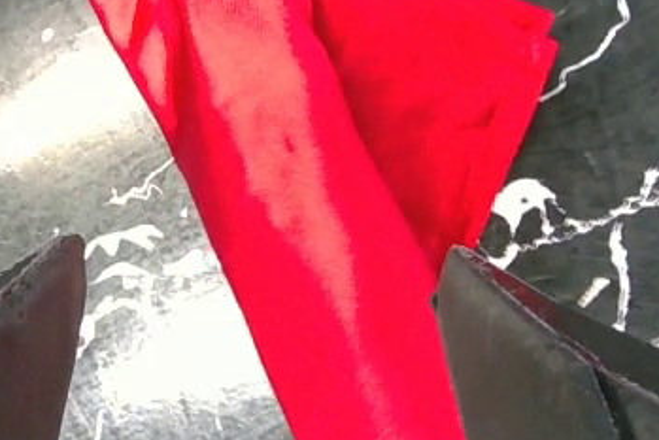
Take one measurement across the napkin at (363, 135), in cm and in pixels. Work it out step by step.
Physical size ≈ 11.8 cm
Edge pixels: (198, 212), (555, 47)
Size in the image = √((555 − 198)² + (212 − 47)²) = 393 px
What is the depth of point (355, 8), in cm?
23.4
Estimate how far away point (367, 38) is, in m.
0.233
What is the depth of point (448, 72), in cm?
22.9
